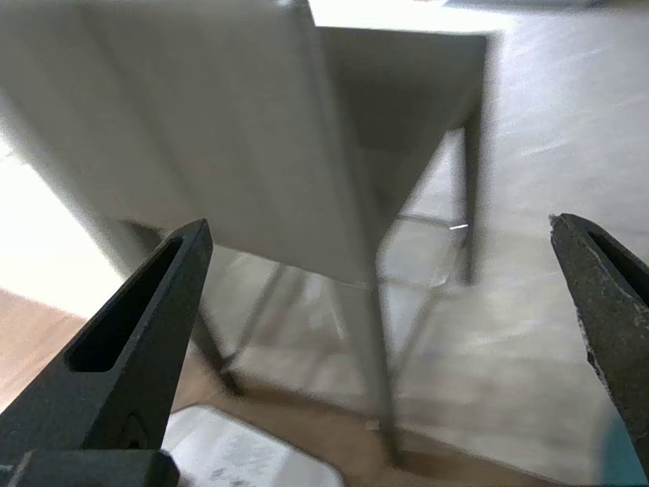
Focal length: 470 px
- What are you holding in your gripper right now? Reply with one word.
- Nothing
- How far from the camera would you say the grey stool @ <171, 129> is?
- 346 mm
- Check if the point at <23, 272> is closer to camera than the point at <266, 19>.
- No
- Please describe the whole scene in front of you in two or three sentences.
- Between my two dark, open gripper fingers I see a blurry grey metal stool or chair with legs and thin cross braces. It stands on a shiny grey floor, with a brown strip running along the lower part of the view. A pale, rounded object with faint printing sits at the bottom, and there is a bit of teal at the lower right edge.
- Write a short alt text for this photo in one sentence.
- A blurry, tilted view of a grey metal seat with legs on a shiny floor, seen between two dark gripper fingers.
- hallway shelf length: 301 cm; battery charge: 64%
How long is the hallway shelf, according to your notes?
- The hallway shelf is 301 cm long.
